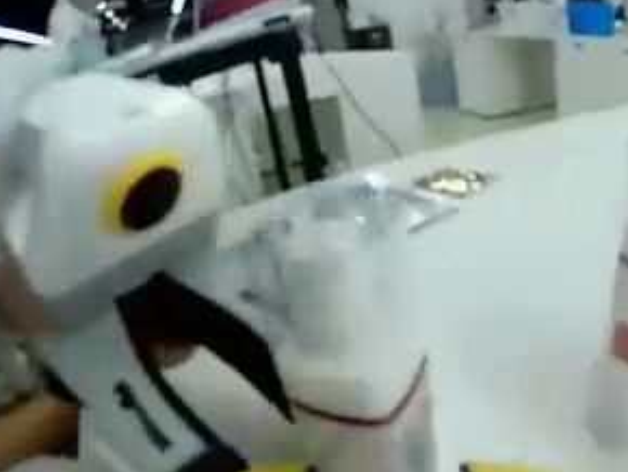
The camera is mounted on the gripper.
**Question:** Estimate, in the real 3D scene, the distance from the spot at (x=312, y=122) to the spot at (x=557, y=260).
**Answer:** The vector from the spot at (x=312, y=122) to the spot at (x=557, y=260) has a length of 54.5 centimetres.

**Question:** Give me the range from the camera to the spot at (x=312, y=122).
**Answer:** The camera sees the spot at (x=312, y=122) at a depth of 73.9 centimetres.

**Question:** Okay, how far behind the spot at (x=557, y=260) does the spot at (x=564, y=7) sit?
**Answer:** Compared with the spot at (x=557, y=260), the spot at (x=564, y=7) is farther from the lens by 218.4 centimetres.

**Question:** From the spot at (x=345, y=81), how far is the spot at (x=568, y=154)?
**Answer:** The spot at (x=568, y=154) lies at a distance from the spot at (x=345, y=81) of about 163.9 centimetres.

**Question:** the spot at (x=568, y=154) vs the spot at (x=345, y=81), which is further away
**Answer:** In this photo, of the spot at (x=568, y=154) and the spot at (x=345, y=81), the more distant one is the spot at (x=345, y=81).

**Question:** Estimate depth: the spot at (x=557, y=16).
**Answer:** The estimated depth of the spot at (x=557, y=16) from the camera is 257.6 centimetres.

**Question:** What distance separates the spot at (x=133, y=427) from the camera?
**Answer:** The distance between the camera and the spot at (x=133, y=427) comes out to 12.6 centimetres.

